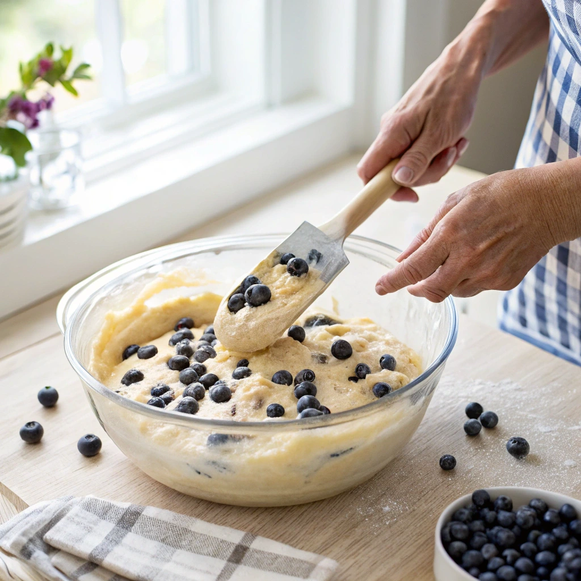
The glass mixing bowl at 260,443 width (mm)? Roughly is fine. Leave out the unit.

248

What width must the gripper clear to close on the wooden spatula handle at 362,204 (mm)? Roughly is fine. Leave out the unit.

19

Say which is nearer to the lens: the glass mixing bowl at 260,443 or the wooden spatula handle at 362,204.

glass mixing bowl

